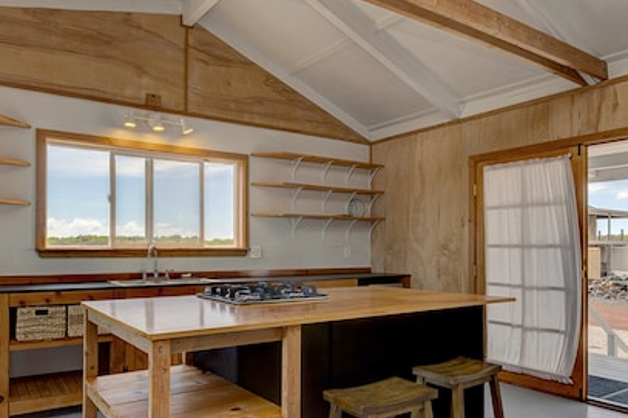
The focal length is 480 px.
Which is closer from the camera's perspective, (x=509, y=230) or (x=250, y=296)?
(x=250, y=296)

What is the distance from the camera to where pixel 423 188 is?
512cm

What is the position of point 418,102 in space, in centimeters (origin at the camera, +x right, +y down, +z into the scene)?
(101, -103, 500)

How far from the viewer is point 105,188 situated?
3.95 meters

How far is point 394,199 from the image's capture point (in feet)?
17.8

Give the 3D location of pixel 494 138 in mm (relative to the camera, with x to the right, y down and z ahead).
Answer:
(1578, -611, 4561)

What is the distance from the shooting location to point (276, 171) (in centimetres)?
496

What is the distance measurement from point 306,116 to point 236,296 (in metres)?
3.30

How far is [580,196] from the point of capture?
13.1 ft

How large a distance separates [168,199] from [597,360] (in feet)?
15.7

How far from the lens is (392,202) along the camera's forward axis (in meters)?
5.45

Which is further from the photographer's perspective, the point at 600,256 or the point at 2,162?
the point at 600,256

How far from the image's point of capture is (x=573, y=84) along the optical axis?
159 inches

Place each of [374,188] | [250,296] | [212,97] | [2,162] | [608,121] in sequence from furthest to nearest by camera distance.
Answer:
[374,188], [212,97], [608,121], [2,162], [250,296]

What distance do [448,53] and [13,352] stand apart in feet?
13.8

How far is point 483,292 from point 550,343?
684 millimetres

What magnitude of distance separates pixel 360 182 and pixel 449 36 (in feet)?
6.34

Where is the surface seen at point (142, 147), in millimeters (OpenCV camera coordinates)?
(-1493, -531, 4092)

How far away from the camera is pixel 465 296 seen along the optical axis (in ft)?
9.09

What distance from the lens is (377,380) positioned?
2.54 m

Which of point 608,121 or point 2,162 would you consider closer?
point 2,162

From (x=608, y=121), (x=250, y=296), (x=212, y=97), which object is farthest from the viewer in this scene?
(x=212, y=97)

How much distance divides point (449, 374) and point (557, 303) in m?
2.19
